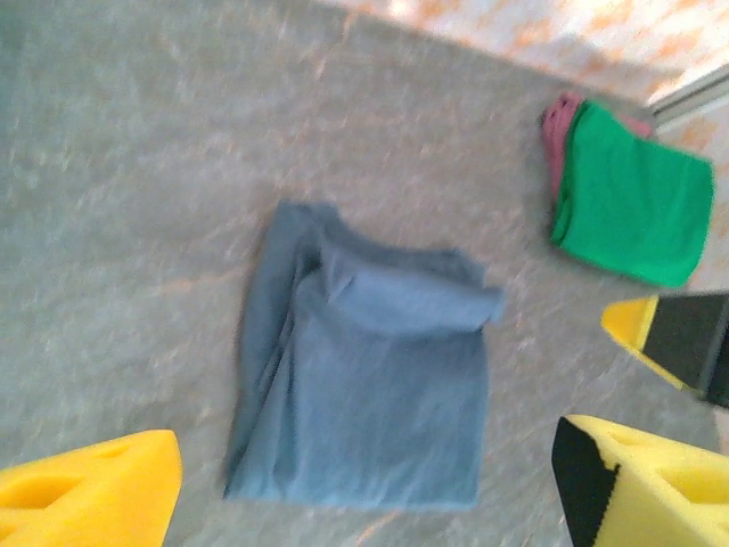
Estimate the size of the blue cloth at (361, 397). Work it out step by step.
Physical size: about 23.1 cm
Endpoints: (347, 505), (381, 246)
Size in the image = sqrt((381 - 347)^2 + (505 - 246)^2) = 261 px
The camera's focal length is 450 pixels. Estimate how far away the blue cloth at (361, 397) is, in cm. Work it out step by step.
Depth = focal length * physical size / size in the image = 450 * 23.1 / 261 = 39.8 cm
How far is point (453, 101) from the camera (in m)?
0.526
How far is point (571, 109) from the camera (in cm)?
56.5
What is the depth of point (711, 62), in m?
0.650
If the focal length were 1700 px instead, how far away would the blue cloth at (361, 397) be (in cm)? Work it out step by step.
Depth = focal length * physical size / size in the image = 1700 * 23.1 / 261 = 150.5 cm
